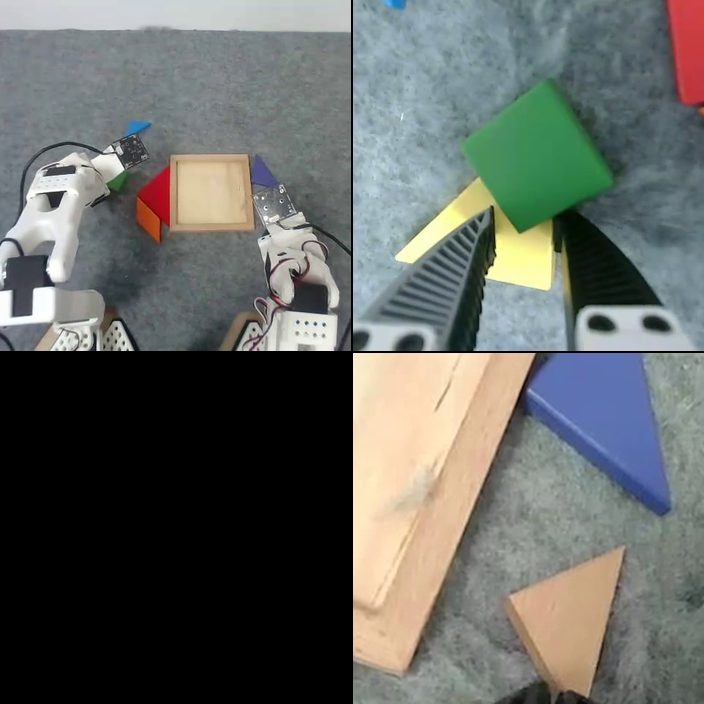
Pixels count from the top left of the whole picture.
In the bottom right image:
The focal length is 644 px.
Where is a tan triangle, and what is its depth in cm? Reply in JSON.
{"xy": [567, 620], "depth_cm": 15.5}
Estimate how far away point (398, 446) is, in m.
0.153
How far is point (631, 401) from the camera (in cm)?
17.3
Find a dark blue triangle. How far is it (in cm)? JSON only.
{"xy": [602, 396], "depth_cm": 17.0}
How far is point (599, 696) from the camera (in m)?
0.160
